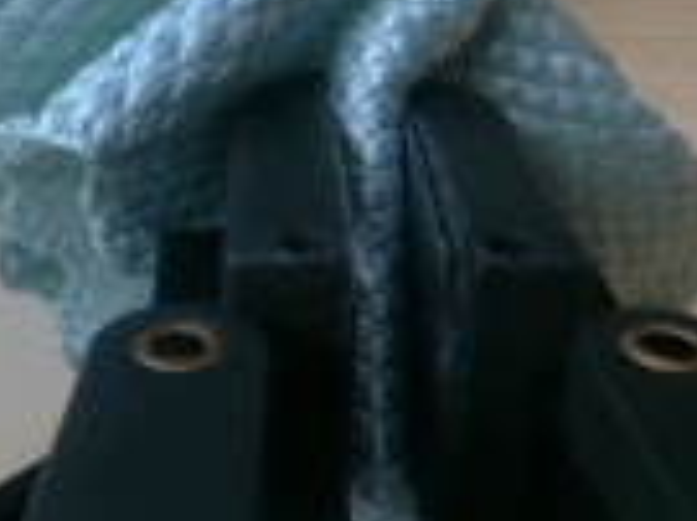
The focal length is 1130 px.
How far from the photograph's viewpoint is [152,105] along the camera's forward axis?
0.090 metres

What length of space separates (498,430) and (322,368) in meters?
0.013

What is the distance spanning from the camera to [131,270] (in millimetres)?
100

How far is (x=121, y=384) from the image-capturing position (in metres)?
0.067

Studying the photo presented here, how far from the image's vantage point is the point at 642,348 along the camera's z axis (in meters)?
0.074

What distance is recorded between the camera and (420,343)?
0.283ft

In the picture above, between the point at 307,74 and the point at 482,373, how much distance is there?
0.109 feet

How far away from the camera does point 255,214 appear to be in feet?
0.259

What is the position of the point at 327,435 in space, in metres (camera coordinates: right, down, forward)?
(-0.002, 0.012, 0.079)

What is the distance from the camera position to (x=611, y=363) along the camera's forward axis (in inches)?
2.79

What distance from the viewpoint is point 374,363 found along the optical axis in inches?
3.51

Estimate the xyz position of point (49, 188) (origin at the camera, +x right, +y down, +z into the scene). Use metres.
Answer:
(-0.027, -0.006, 0.097)

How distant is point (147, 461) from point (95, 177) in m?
0.037

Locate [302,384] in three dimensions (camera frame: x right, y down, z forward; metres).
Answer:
(-0.003, 0.008, 0.077)

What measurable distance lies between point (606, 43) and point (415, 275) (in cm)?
17.0

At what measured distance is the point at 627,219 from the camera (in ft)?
0.361
